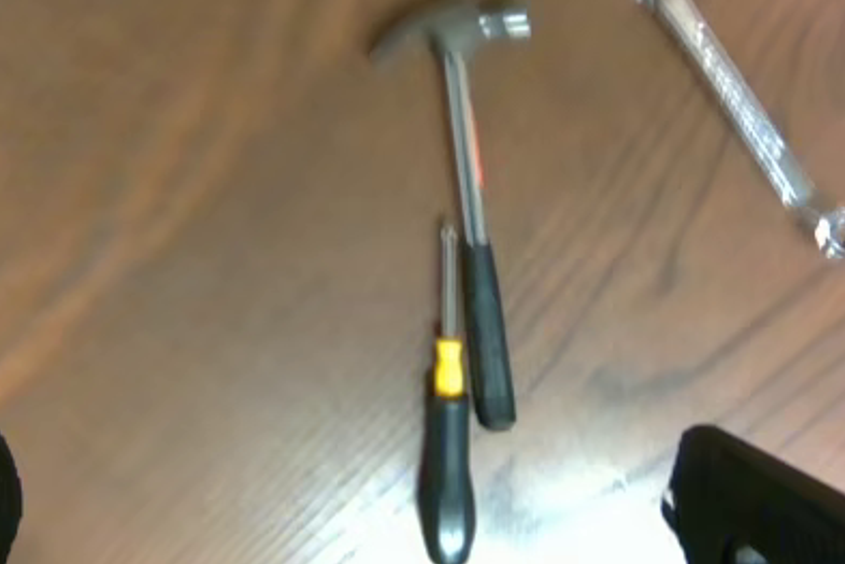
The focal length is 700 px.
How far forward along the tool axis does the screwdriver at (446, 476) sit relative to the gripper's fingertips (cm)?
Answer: 15.4 cm
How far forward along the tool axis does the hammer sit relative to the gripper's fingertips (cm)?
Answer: 23.0 cm
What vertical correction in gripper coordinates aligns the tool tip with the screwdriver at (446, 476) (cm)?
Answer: down by 14.7 cm
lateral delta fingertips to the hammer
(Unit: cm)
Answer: right by 5.2 cm
